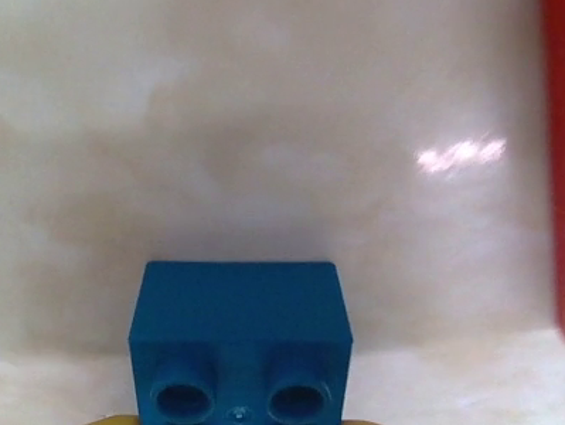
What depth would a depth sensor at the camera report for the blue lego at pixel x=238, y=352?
The distance between the camera and the blue lego at pixel x=238, y=352 comes out to 0.077 metres.
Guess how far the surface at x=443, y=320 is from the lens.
Measured from the camera, the surface at x=443, y=320 is 0.102 metres away.
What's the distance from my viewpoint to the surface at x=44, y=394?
The surface at x=44, y=394 sits 0.106 metres from the camera.
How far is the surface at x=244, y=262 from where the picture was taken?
The surface at x=244, y=262 is at a depth of 0.092 metres.
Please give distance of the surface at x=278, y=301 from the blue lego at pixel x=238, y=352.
The segment joining the surface at x=278, y=301 and the blue lego at pixel x=238, y=352 has a length of 0.011 metres.
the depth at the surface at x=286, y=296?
The depth of the surface at x=286, y=296 is 0.085 metres.
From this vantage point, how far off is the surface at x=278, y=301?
The surface at x=278, y=301 is at a depth of 0.084 metres.
